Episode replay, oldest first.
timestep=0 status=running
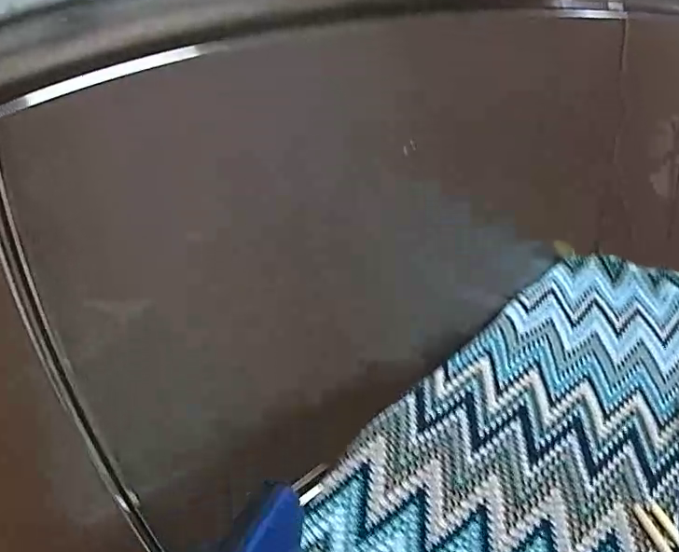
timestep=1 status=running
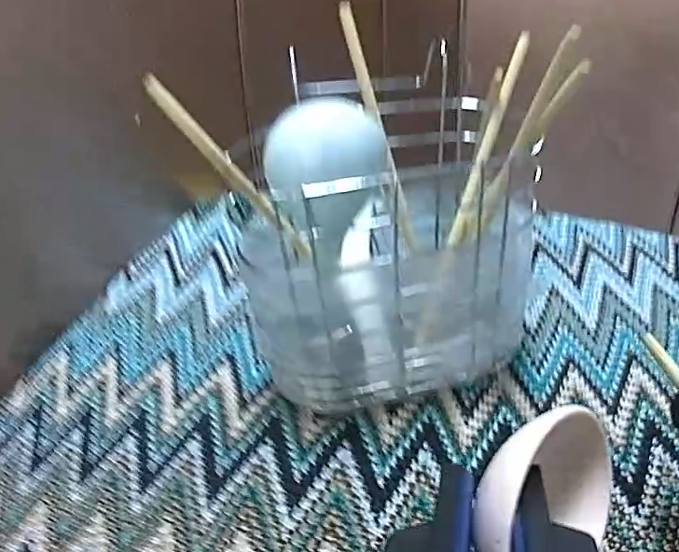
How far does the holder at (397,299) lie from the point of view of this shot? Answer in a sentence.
The camera is 25.3 cm from the holder at (397,299).
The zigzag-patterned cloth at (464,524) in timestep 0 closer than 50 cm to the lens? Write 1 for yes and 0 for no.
1
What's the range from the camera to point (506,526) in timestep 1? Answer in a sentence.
It's 10.0 cm away.
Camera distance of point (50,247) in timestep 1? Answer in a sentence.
The camera is 36.7 cm from point (50,247) in timestep 1.
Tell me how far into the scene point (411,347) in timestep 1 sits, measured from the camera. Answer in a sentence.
Its depth is about 27.1 cm.
